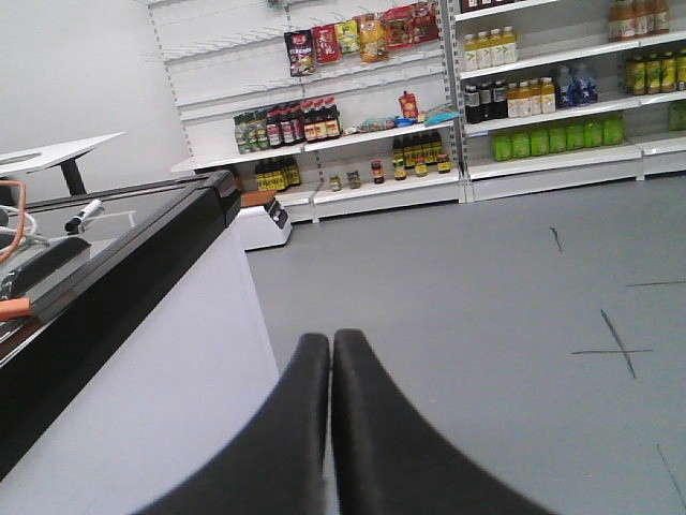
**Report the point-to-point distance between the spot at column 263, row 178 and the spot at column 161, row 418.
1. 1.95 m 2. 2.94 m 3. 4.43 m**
2

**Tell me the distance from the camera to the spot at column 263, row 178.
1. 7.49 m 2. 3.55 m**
2

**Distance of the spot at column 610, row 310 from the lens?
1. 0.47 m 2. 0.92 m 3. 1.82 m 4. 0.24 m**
3

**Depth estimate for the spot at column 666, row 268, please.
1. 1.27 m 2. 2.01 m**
2

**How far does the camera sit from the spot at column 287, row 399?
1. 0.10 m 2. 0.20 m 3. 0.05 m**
1

